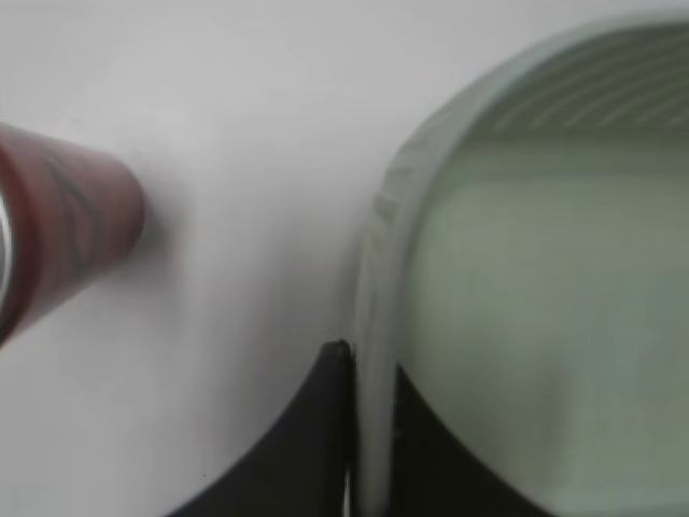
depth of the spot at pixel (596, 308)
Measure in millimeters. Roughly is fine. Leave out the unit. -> 198
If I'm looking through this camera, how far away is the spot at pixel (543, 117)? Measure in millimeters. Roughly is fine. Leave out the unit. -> 188
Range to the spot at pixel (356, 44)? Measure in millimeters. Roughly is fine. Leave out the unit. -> 231
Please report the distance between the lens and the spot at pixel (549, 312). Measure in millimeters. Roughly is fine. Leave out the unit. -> 196
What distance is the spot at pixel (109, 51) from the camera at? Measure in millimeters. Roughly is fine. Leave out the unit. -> 210
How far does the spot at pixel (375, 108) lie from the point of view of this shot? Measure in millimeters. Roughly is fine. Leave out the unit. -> 236
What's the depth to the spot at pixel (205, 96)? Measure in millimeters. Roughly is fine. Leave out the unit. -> 220
